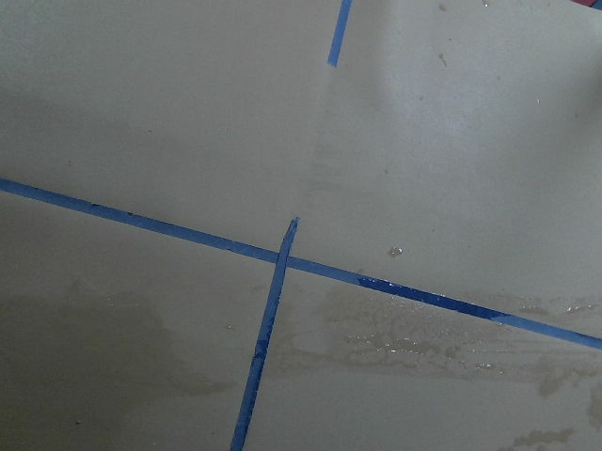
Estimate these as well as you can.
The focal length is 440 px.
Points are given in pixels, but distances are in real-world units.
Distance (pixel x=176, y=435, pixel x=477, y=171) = 14.4 inches
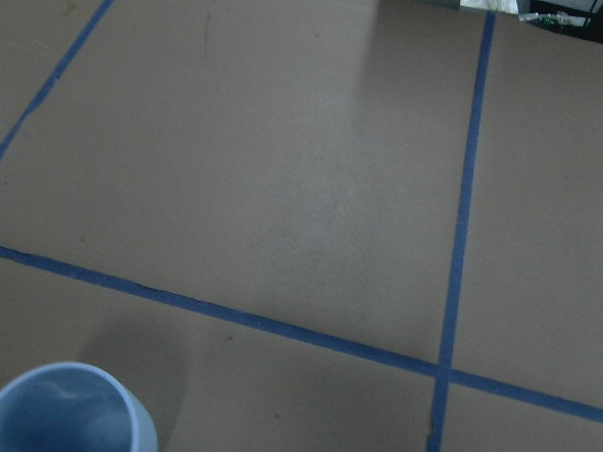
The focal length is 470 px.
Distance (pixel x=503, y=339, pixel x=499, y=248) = 3.0 inches
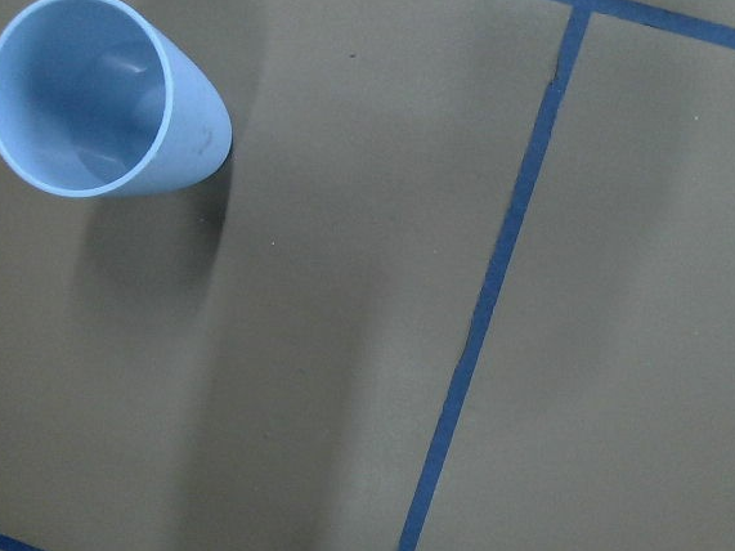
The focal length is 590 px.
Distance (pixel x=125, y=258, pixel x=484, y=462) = 9.2 inches
